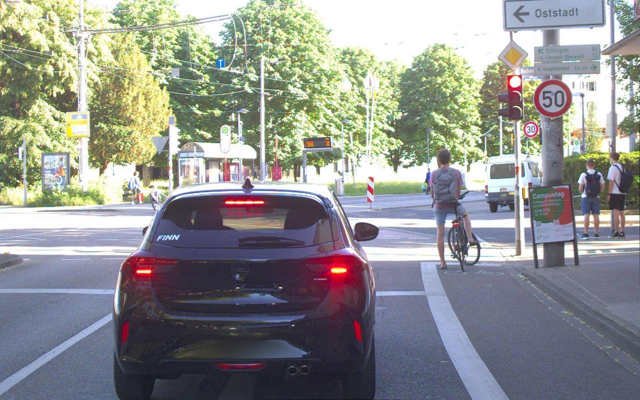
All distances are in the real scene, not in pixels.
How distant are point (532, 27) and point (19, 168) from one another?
47.3 m

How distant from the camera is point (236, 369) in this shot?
682cm

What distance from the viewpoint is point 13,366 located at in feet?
29.1

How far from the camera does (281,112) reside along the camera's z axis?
75.7 metres

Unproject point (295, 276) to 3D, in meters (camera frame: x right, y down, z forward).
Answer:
(-0.14, 0.49, 6.93)

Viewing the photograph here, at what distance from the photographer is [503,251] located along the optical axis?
72.1ft

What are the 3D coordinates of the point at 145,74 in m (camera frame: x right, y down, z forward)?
(-9.50, -6.63, 63.00)

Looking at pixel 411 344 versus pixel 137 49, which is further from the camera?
pixel 137 49

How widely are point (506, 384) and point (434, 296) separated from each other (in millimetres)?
5836

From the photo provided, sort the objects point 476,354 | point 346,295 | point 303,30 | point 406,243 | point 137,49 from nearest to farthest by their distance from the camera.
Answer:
point 346,295
point 476,354
point 406,243
point 137,49
point 303,30

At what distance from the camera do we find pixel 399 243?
2377cm

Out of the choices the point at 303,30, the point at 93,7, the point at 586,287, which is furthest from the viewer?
the point at 303,30

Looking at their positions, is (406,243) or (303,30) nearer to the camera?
(406,243)

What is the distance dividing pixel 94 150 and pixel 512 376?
161ft

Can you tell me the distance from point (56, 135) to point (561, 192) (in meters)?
30.5

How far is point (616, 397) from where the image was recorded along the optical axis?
7.80 meters

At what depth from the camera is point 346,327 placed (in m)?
6.95

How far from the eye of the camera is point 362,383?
7.06m

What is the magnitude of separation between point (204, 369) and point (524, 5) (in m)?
11.9

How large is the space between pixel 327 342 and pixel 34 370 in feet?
9.61

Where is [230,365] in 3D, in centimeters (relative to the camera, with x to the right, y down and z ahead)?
(-53, 101, 687)

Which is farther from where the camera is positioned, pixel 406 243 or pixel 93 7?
pixel 93 7

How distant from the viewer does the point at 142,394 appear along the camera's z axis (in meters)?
7.22
